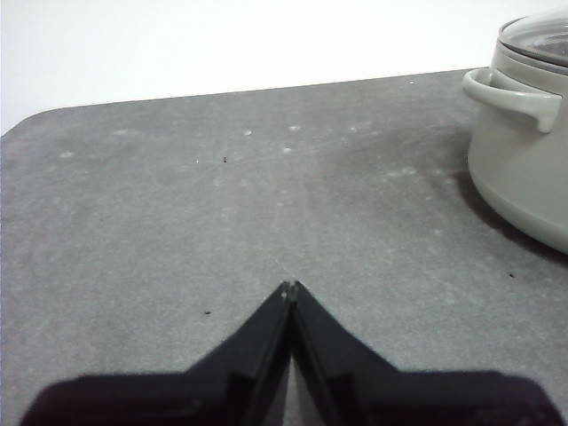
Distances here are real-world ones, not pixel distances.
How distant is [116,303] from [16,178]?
29.3cm

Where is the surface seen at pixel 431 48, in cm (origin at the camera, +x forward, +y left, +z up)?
(71.1, -24.7, 29.0)

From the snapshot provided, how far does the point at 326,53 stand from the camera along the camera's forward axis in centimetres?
70.3

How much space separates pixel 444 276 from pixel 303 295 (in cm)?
21.2

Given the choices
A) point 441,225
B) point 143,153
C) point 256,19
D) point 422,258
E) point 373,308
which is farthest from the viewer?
point 256,19

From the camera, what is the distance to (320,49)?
2.291ft

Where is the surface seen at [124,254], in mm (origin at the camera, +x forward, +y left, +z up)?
(343, 141, -35)

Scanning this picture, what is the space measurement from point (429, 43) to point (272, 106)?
307 mm

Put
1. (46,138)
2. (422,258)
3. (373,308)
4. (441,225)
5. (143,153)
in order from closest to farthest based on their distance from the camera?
1. (373,308)
2. (422,258)
3. (441,225)
4. (143,153)
5. (46,138)

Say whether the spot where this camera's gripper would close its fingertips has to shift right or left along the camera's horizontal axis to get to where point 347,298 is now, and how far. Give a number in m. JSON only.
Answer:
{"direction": "right", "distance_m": 0.040}

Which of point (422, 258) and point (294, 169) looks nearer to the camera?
point (422, 258)

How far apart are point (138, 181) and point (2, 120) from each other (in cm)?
45.3

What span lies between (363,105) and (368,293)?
15.66 inches

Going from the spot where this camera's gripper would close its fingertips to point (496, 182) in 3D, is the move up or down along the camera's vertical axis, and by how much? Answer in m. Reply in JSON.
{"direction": "up", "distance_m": 0.051}

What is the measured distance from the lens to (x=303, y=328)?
9.7 cm

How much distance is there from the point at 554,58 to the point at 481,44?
531 millimetres

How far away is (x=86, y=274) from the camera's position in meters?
0.33

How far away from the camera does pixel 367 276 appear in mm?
302

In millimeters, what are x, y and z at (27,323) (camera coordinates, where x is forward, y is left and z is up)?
(285, 185, -77)

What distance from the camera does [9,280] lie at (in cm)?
32.4

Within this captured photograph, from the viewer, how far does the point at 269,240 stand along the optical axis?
0.35 m

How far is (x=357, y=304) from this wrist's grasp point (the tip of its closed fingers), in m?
0.16

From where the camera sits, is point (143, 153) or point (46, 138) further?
point (46, 138)

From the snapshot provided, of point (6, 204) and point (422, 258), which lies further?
point (6, 204)

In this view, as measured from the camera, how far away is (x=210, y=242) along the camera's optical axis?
1.144ft

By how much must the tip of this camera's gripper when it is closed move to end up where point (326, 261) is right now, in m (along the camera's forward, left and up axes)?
(0.186, -0.028, -0.011)

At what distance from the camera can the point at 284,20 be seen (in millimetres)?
669
